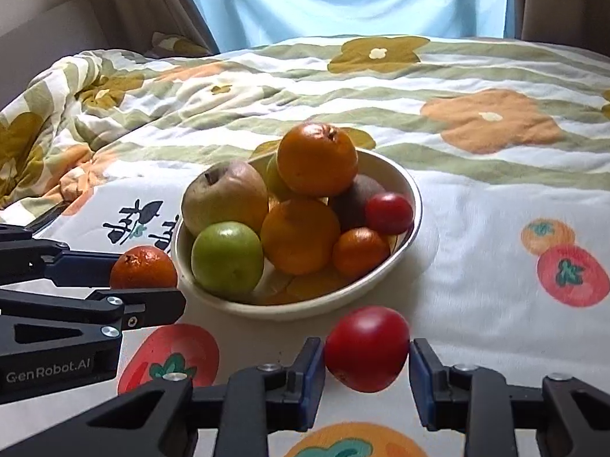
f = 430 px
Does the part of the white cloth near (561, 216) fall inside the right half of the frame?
yes
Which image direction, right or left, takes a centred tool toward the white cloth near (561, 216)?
right
